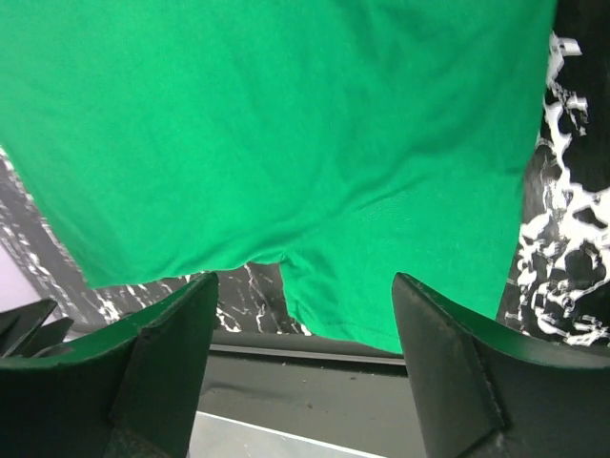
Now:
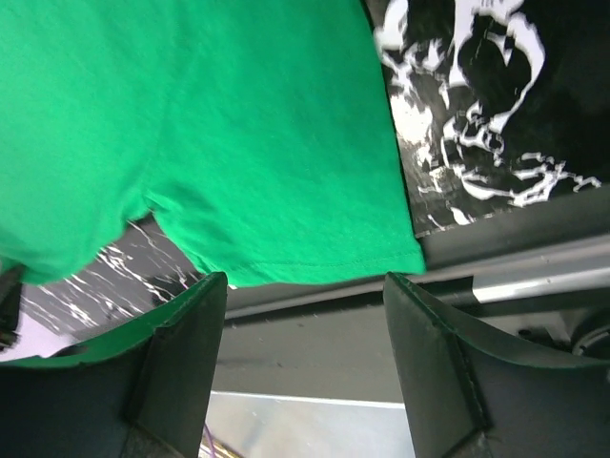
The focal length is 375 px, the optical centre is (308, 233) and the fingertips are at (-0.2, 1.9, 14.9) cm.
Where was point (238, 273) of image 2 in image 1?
[330, 327]
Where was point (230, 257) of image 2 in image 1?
[330, 314]
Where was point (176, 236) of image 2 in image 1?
[295, 288]
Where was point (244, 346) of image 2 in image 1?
[282, 382]
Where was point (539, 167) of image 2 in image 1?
[591, 325]
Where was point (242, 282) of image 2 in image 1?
[329, 335]
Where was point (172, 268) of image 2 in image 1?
[255, 304]
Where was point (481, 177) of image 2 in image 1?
[552, 320]
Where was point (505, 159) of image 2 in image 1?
[571, 315]
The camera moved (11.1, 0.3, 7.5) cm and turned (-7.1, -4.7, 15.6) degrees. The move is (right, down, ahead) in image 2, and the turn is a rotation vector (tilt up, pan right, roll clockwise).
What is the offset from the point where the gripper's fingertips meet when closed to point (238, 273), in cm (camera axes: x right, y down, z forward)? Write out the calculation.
Match in image 1: (330, 327)
Lens distortion: small
Corrected for the turn = (330, 327) rotated by (7.1, 4.7, -15.6) degrees = (378, 267)
Disparity in x = 378 - 238 = 140 px
Pixels from centre = 378 - 308 = 70 px
Depth = (focal length * move right - pixels from centre * move ahead) / disparity = (375 * 11.1 - 70 * 7.5) / 140 = (4162.5 - 525) / 140 = 3637.5 / 140 = 26.0 cm
Right of the camera = (x - centre x) * depth / focal length = (238 - 308) * 26.0 / 375 = -4.9 cm
Down from the camera = (y - centre y) * depth / focal length = (273 - 233) * 26.0 / 375 = 2.8 cm
From the fingertips = (right, down, depth) - fingertips = (-4.9, 2.8, 26.0) - (-0.2, 1.9, 14.9) = (-4.7, 0.9, 11.1) cm
If I closed now, would that point be between the fingertips? no
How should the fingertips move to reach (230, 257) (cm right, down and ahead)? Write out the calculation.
Match in image 1: (330, 314)
Lens distortion: small
Corrected for the turn = (330, 314) rotated by (7.1, 4.7, -15.6) degrees = (375, 255)
Disparity in x = 375 - 230 = 145 px
Pixels from centre = 375 - 308 = 67 px
Depth = (focal length * move right - pixels from centre * move ahead) / disparity = (375 * 11.1 - 67 * 7.5) / 145 = (4162.5 - 502.5) / 145 = 3660 / 145 = 25.2 cm
Right of the camera = (x - centre x) * depth / focal length = (230 - 308) * 25.2 / 375 = -5.2 cm
Down from the camera = (y - centre y) * depth / focal length = (257 - 233) * 25.2 / 375 = 1.6 cm
From the fingertips = (right, down, depth) - fingertips = (-5.2, 1.6, 25.2) - (-0.2, 1.9, 14.9) = (-5.0, -0.3, 10.3) cm
If I closed now, would that point be between the fingertips? no
